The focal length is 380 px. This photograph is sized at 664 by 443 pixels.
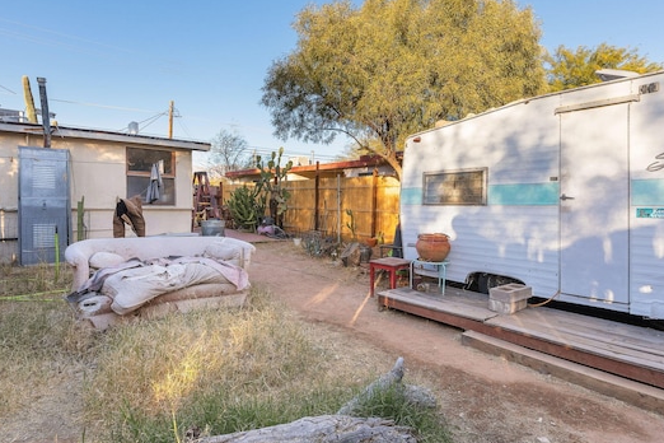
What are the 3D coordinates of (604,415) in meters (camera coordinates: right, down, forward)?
(2.09, 1.48, 2.83)

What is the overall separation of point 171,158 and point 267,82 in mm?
3564

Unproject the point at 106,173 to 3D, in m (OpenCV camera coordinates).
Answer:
(-5.27, -1.10, 9.15)

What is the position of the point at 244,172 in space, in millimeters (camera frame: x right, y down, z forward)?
(-4149, -2316, 18494)

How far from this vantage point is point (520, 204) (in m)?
4.86

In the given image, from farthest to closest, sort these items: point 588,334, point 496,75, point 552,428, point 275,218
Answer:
point 275,218
point 496,75
point 588,334
point 552,428

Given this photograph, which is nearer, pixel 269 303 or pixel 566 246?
pixel 566 246

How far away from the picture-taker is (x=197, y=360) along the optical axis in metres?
3.21

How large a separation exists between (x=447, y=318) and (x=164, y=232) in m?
7.80

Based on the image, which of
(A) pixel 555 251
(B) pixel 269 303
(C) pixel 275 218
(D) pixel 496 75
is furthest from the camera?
(C) pixel 275 218

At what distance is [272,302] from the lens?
583 centimetres

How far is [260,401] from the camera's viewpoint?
105 inches

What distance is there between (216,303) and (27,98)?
44.4 ft

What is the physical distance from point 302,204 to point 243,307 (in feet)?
30.1

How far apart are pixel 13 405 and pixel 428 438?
115 inches

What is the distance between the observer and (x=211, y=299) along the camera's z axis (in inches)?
196

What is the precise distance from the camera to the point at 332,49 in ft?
31.5

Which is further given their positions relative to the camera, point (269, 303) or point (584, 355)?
point (269, 303)

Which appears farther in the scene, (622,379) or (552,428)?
(622,379)

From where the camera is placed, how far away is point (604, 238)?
4082 mm

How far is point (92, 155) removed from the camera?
8991 millimetres

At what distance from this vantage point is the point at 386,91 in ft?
29.4

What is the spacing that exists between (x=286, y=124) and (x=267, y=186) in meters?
3.98
